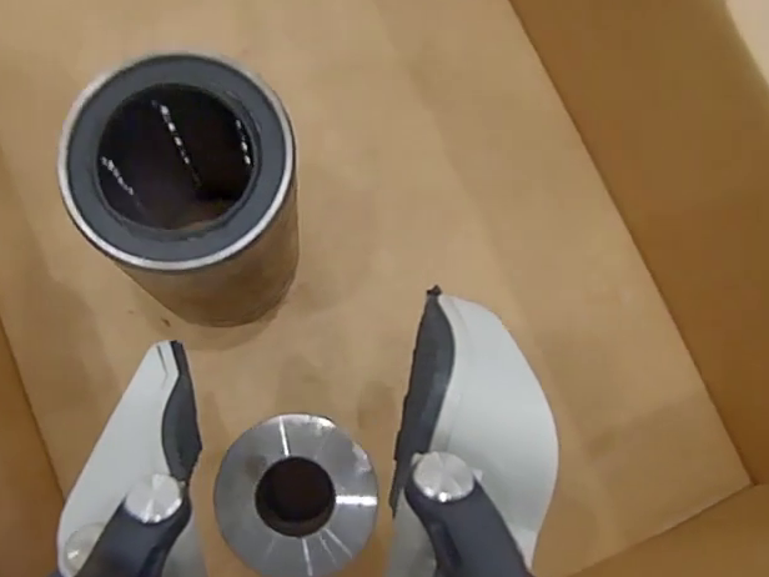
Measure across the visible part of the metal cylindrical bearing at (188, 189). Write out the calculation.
Physical size ~ 4.8 cm
Edges: (61, 189), (295, 189)
Size in the image = 295 - 61 = 234 px
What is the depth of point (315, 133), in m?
0.197
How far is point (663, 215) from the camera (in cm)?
17.6
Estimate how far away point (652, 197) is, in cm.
17.7
